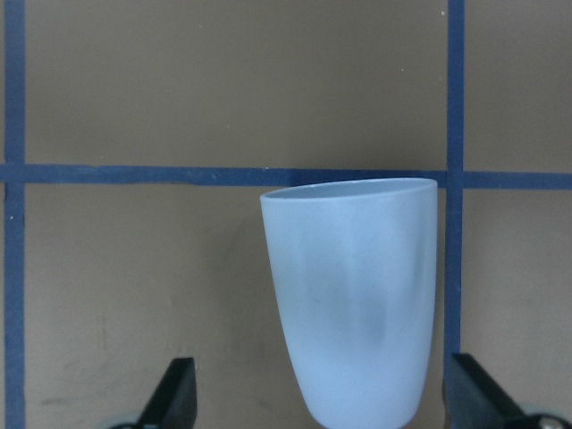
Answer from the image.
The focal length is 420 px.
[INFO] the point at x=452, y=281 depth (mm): 239
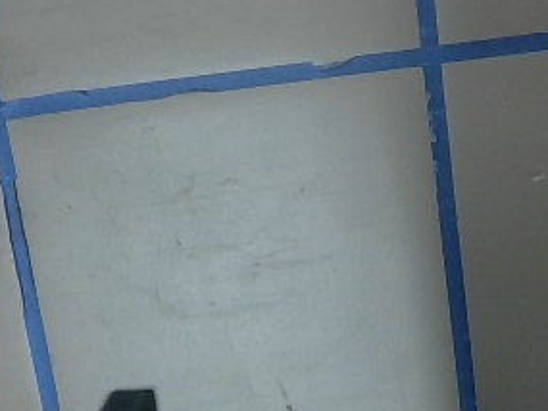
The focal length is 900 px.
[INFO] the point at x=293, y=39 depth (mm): 480
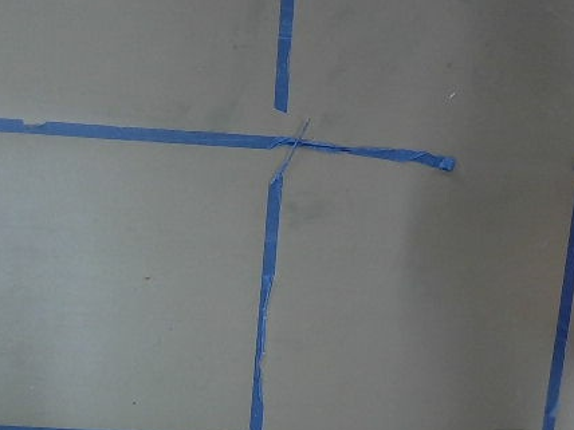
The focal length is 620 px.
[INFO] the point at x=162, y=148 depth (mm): 463
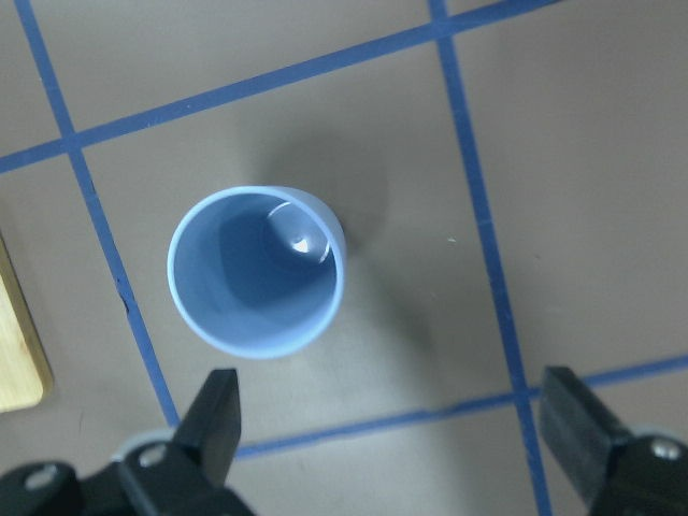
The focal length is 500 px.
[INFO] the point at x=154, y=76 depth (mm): 305
